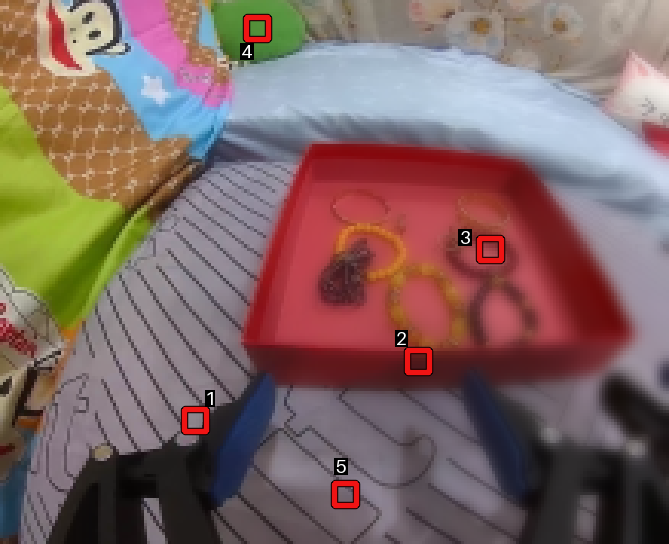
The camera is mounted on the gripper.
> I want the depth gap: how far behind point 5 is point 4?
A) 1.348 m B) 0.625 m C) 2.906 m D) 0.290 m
B)
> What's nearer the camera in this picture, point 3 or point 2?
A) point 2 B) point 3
A)
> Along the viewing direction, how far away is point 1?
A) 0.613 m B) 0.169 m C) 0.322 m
B)
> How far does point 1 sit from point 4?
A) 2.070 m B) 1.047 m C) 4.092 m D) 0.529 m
B)
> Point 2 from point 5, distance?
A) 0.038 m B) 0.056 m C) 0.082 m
C)
